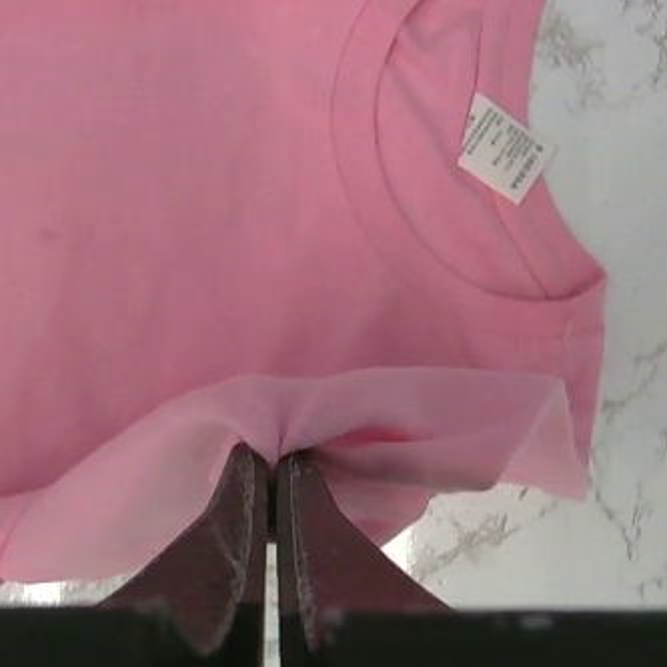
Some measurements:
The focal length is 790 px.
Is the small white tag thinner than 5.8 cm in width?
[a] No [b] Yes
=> [b]
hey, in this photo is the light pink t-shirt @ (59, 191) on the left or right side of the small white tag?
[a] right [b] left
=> [b]
